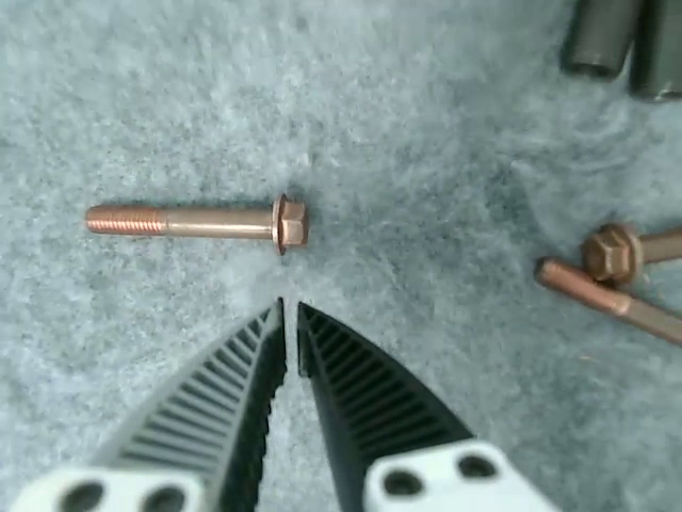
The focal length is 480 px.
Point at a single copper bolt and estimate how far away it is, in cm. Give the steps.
Position in the image: (197, 223)
Opposite edges: (106, 234), (307, 223)
Span in pixels = sqrt((307 - 106)^2 + (234 - 223)^2) = 201 px
Physical span: about 6.8 cm
Distance = focal length * physical span / span in pixels = 480 * 6.8 / 201 = 16.2 cm
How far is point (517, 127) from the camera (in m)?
0.162
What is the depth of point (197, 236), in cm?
16.2
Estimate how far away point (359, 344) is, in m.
0.113
